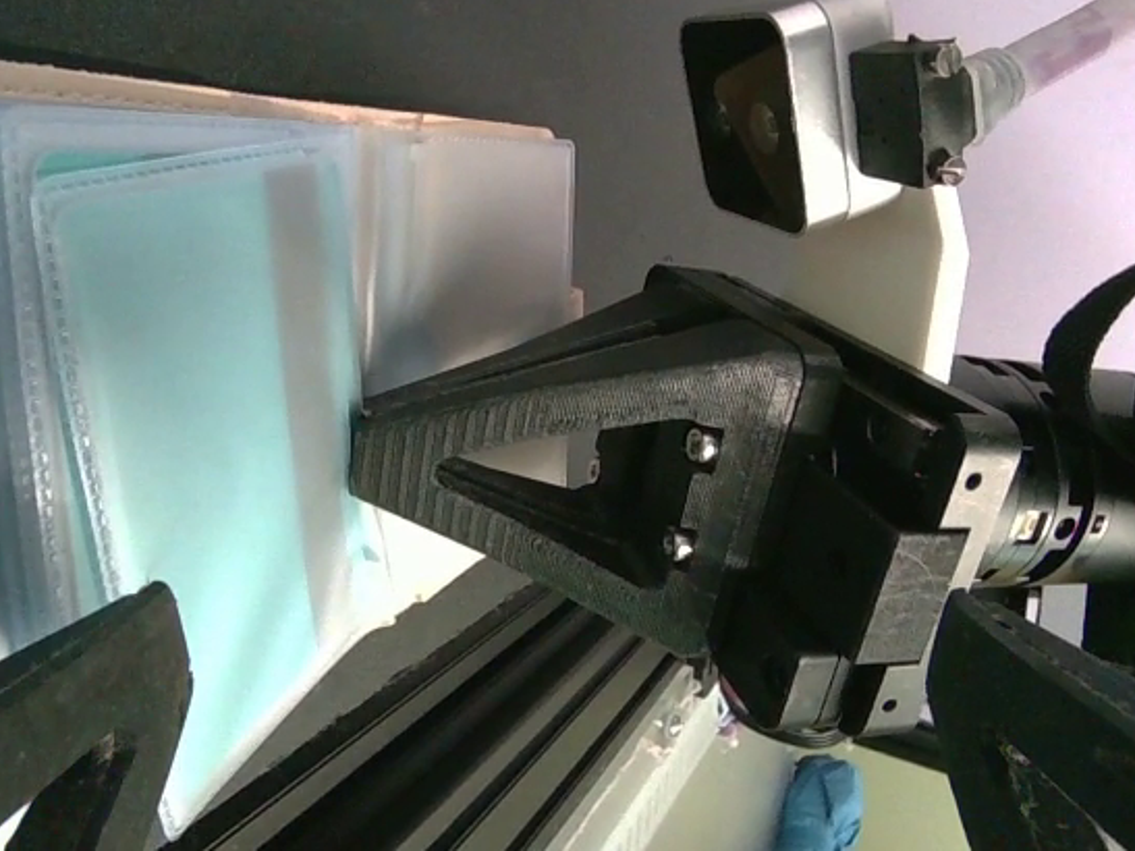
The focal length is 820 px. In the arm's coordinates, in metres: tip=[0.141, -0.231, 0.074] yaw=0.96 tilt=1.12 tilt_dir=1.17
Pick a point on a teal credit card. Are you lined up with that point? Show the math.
Teal credit card: at (200, 374)
Where the gripper would land, going straight down: (222, 539)
Offset right in the picture ≈ -0.001 m
Offset up in the picture ≈ 0.025 m
Picture right, in the arm's axes = (cos(yaw), sin(yaw)) = (cos(0.96), sin(0.96)) = (0.574, 0.819)
Picture up, in the arm's axes = (-sin(yaw), cos(yaw)) = (-0.819, 0.574)
Move = offset right × picture right + offset up × picture up = -0.001 × (0.574, 0.819) + 0.025 × (-0.819, 0.574) = (-0.021, 0.014) m
Goal = tip + move = (0.141, -0.231) + (-0.021, 0.014) = (0.120, -0.217) m
Length of the move = √((-0.021)² + 0.014²) = 0.025 m
Lined up (within 0.02 m)? 0.025 ≥ 0.02, so no
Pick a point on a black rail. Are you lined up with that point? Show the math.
Black rail: at (490, 727)
Where the gripper would land, going straight down: (222, 539)
Offset right in the picture ≈ 0.092 m
Offset up in the picture ≈ -0.103 m
Picture right, in the arm's axes = (cos(yaw), sin(yaw)) = (cos(0.96), sin(0.96)) = (0.574, 0.819)
Picture up, in the arm's axes = (-sin(yaw), cos(yaw)) = (-0.819, 0.574)
Move = offset right × picture right + offset up × picture up = 0.092 × (0.574, 0.819) + (-0.103) × (-0.819, 0.574) = (0.137, 0.016) m
Goal = tip + move = (0.141, -0.231) + (0.137, 0.016) = (0.278, -0.215) m
Length of the move = √(0.137² + 0.016²) = 0.138 m
Lined up (within 0.02 m)? 0.138 ≥ 0.02, so no
